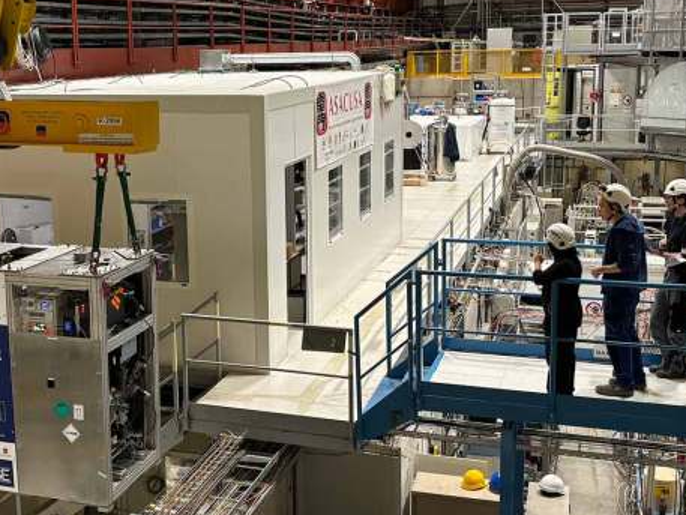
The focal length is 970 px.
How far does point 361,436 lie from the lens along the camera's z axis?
27.3ft

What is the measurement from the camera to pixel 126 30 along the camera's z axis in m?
15.1

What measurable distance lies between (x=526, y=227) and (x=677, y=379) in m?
14.3

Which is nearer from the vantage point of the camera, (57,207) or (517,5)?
(57,207)

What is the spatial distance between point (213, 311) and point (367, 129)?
15.1 ft

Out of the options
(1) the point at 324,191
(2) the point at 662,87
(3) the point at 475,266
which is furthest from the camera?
(2) the point at 662,87

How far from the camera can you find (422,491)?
9.79 m

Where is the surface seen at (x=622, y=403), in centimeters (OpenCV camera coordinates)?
(208, 109, 738)

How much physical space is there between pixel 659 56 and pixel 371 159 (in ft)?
45.0

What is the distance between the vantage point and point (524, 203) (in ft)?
79.3

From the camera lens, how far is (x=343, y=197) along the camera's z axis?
12.1 metres

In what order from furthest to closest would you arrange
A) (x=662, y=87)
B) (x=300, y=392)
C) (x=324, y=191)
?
1. (x=662, y=87)
2. (x=324, y=191)
3. (x=300, y=392)

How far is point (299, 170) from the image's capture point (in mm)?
10630

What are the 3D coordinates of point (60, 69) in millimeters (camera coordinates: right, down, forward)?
(-3851, -2564, 13066)

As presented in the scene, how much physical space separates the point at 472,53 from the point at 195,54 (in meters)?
17.9

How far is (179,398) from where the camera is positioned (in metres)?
9.04

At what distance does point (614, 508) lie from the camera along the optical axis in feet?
52.7

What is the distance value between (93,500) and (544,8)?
4203 centimetres

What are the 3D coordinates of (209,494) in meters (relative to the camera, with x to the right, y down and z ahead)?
(-1.16, 2.06, 8.35)

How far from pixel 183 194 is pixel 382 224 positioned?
5.33 m

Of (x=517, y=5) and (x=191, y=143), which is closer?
(x=191, y=143)

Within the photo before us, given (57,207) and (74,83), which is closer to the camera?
(57,207)

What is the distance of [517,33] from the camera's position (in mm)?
46642
